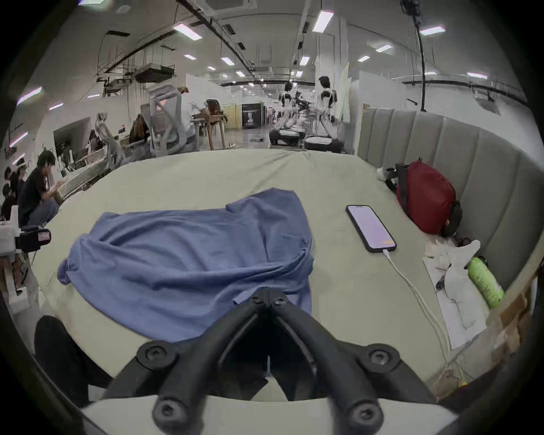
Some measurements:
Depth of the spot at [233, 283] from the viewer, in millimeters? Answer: Depth: 201 millimeters.
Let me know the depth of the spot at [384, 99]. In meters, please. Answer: Looks like 1.859 meters.
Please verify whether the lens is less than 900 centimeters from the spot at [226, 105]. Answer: yes
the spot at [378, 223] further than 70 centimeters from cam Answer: no
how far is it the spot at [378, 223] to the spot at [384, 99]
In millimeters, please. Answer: I'd say 3117 millimeters.
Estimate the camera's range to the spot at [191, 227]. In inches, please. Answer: The depth is 12.3 inches.
